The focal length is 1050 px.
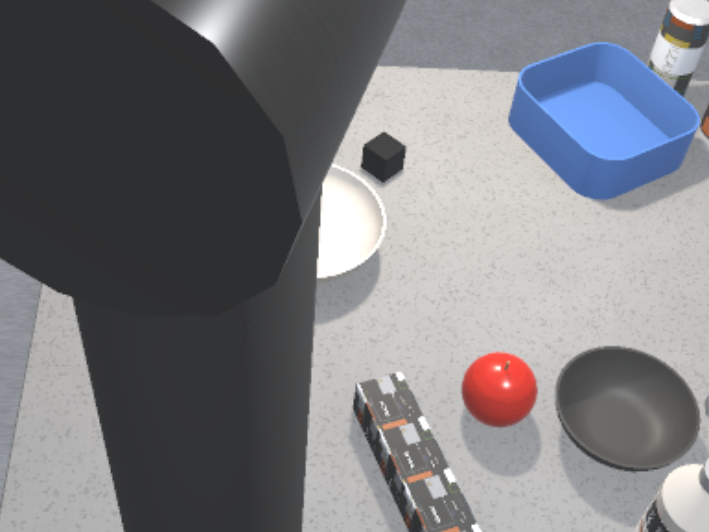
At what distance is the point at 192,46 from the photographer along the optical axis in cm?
20.8

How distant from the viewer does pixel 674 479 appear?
0.784m

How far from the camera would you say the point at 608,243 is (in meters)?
1.096

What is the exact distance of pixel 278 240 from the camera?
240 millimetres

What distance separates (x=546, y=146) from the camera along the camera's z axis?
116.0 centimetres

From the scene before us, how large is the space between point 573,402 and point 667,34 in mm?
466

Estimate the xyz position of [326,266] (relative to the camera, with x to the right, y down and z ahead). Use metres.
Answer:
(-0.027, 0.001, 1.037)

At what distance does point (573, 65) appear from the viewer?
1234 millimetres

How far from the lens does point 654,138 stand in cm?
121.0

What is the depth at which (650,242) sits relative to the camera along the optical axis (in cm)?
110.3

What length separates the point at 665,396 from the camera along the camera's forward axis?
37.24 inches

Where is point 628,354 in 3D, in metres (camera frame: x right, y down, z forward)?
(0.253, 0.081, 0.955)

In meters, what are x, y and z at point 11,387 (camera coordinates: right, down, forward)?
(-0.556, 0.198, 1.711)
